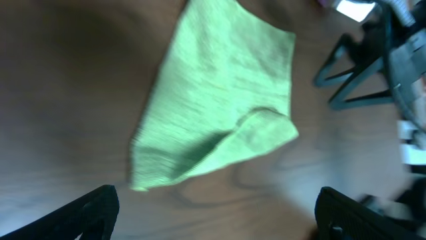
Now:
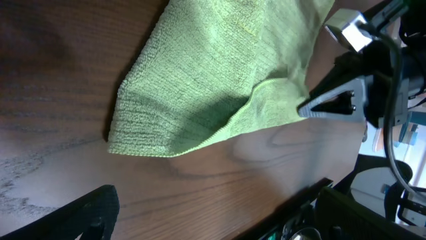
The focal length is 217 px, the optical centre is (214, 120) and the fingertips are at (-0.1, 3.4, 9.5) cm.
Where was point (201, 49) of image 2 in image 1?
[186, 108]
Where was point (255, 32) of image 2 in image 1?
[223, 85]
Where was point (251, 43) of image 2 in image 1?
[224, 93]
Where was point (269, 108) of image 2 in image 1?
[261, 135]
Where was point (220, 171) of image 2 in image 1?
[230, 198]
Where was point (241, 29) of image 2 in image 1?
[213, 86]
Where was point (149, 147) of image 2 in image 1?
[157, 179]
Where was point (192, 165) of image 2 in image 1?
[200, 195]
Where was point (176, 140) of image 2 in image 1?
[176, 172]
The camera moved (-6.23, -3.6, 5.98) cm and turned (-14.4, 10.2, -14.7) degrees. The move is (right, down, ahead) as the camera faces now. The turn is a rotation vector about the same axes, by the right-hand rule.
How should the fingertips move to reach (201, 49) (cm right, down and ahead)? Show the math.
Match in image 1: (186, 108)
Lens distortion: small
Without the rotation = (186, 108) rotated by (14.4, -10.2, 14.7) degrees = (155, 37)
Parallax in x = 155 - 201 = -46 px
Pixels from centre = 155 - 214 = -59 px
Depth = (focal length × move right - pixels from centre × move ahead) / parallax = (217 × (-6.23) - (-59) × 5.98) / (-46) = (-1351.91 - (-352.82)) / (-46) = -999.09 / (-46) = 21.7 cm
Right of the camera = (x - centre x) × depth / focal length = (201 - 214) × 21.7 / 217 = -1.3 cm
Down from the camera = (y - centre y) × depth / focal length = (49 - 120) × 21.7 / 217 = -7.1 cm
From the fingertips = (right, down, depth) - fingertips = (-1.3, -7.1, 21.7) - (-0.1, 3.4, 9.5) = (-1.2, -10.5, 12.2) cm
Is that point where the fingertips would close? no
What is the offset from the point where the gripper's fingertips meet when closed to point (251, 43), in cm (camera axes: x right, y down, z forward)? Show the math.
Match in image 1: (224, 93)
Lens distortion: small
Without the rotation = (224, 93) rotated by (14.4, -10.2, 14.7) degrees = (199, 33)
Parallax in x = 199 - 251 = -52 px
Pixels from centre = 199 - 214 = -15 px
Depth = (focal length × move right - pixels from centre × move ahead) / parallax = (217 × (-6.23) - (-15) × 5.98) / (-52) = (-1351.91 - (-89.7)) / (-52) = -1262.21 / (-52) = 24.3 cm
Right of the camera = (x - centre x) × depth / focal length = (251 - 214) × 24.3 / 217 = 4.1 cm
Down from the camera = (y - centre y) × depth / focal length = (43 - 120) × 24.3 / 217 = -8.6 cm
From the fingertips = (right, down, depth) - fingertips = (4.1, -8.6, 24.3) - (-0.1, 3.4, 9.5) = (4.2, -12.0, 14.8) cm
Is that point where the fingertips would close? no
